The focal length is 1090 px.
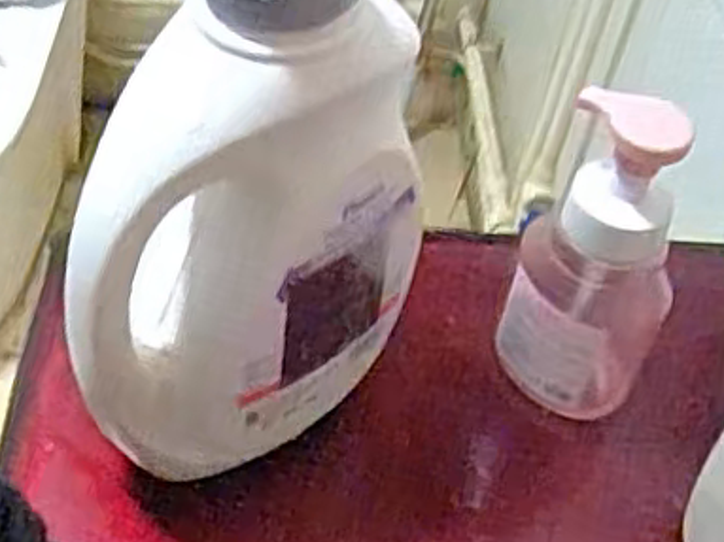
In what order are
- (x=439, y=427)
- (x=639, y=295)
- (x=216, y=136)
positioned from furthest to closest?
1. (x=439, y=427)
2. (x=639, y=295)
3. (x=216, y=136)

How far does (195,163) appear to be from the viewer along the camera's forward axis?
40.4cm

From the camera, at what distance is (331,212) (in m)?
0.445

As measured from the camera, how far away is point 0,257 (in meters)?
1.807

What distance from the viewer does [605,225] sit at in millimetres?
511

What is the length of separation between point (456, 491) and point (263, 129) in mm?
262

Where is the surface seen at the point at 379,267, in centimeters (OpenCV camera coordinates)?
(0.7, -0.2, 51.0)

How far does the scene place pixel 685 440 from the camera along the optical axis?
599 millimetres

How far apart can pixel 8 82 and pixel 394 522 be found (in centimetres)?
111.3

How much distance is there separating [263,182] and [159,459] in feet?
0.544

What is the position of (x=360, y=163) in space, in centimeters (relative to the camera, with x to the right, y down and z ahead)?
(-0.1, -4.3, 43.3)

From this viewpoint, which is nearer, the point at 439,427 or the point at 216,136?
the point at 216,136

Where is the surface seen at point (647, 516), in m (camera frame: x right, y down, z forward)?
(0.140, 0.120, 0.575)

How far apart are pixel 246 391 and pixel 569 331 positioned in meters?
0.166

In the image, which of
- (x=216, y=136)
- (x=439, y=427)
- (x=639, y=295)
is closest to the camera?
(x=216, y=136)

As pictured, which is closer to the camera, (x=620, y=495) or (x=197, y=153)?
(x=197, y=153)

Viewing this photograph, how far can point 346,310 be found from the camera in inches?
20.03

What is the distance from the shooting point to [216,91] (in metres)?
0.387

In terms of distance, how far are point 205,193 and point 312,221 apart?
0.049m

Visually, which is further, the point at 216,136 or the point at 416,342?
the point at 416,342

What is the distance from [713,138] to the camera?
1.245 m

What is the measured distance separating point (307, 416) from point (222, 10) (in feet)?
0.778

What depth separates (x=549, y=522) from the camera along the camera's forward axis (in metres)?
0.571
